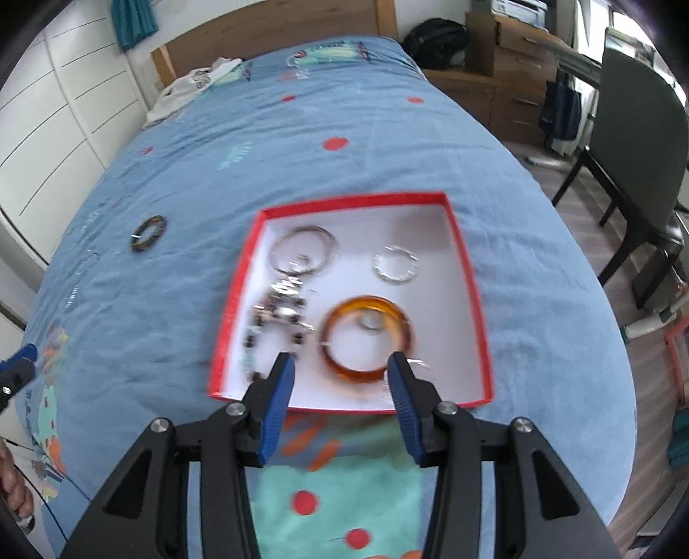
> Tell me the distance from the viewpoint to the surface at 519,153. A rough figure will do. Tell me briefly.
Roughly 1143 mm from the viewpoint.
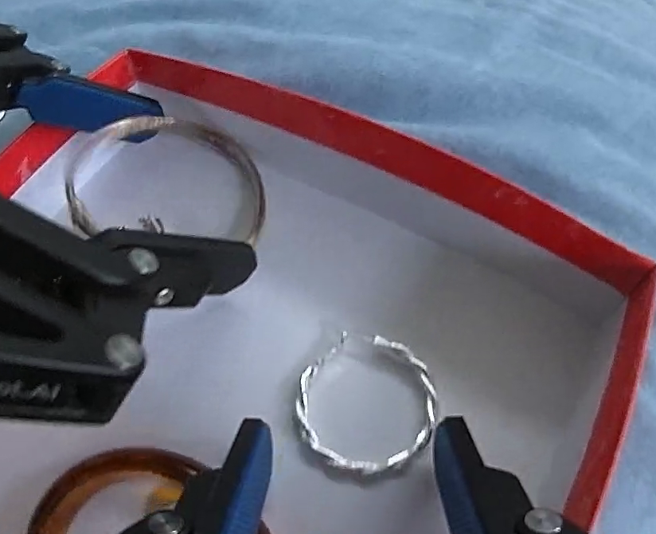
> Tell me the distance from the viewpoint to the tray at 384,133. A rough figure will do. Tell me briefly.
Roughly 135 mm from the viewpoint.
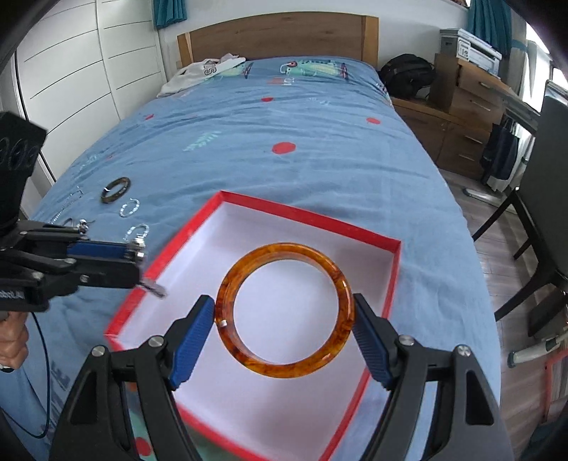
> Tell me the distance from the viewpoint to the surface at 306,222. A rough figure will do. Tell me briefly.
Roughly 230 mm from the viewpoint.
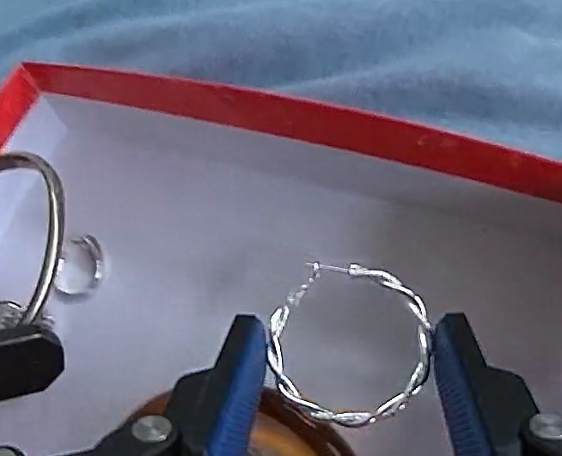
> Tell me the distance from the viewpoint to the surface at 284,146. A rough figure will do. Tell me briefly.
Roughly 156 mm from the viewpoint.
